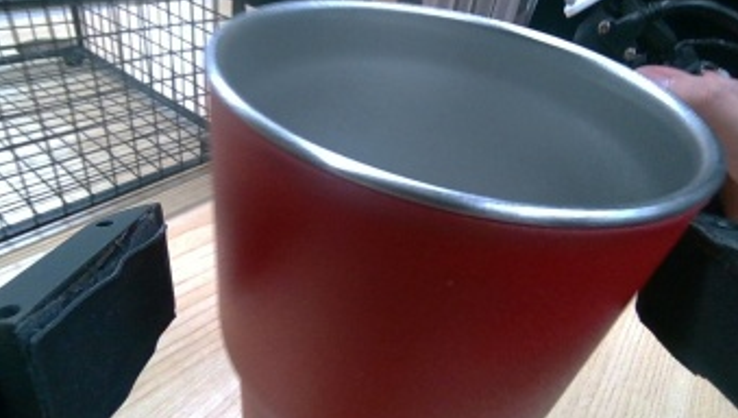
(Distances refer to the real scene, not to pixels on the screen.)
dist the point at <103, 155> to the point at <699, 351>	29 cm
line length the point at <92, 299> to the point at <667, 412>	22 cm
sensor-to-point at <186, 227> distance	24 cm
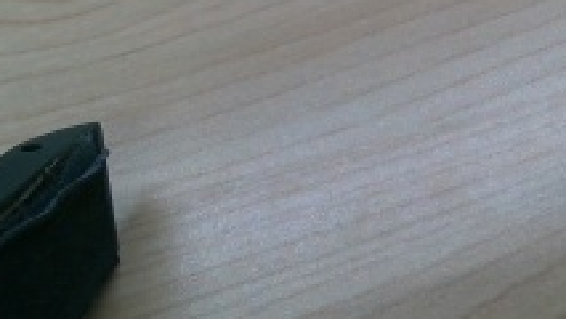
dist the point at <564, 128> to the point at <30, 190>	9 cm
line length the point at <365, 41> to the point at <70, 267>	7 cm
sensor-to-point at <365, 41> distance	11 cm
